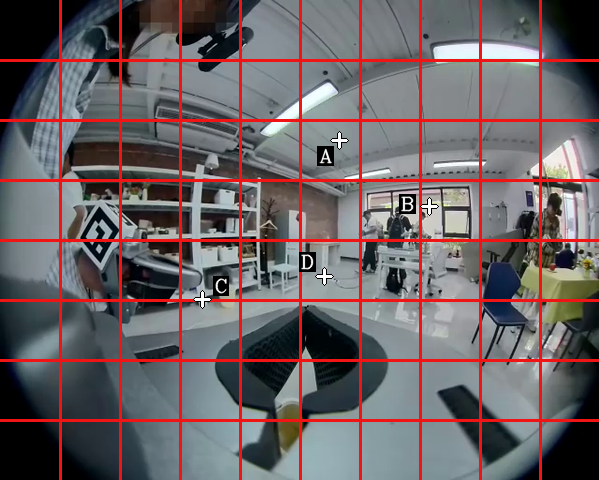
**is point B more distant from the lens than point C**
Yep.

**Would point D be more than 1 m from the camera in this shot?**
Yep.

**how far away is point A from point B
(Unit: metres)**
About 3.50 m, straight-line.

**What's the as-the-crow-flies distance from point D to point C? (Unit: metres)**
Just about 2.47 m.

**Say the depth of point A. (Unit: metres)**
Estimated at 2.40 m.

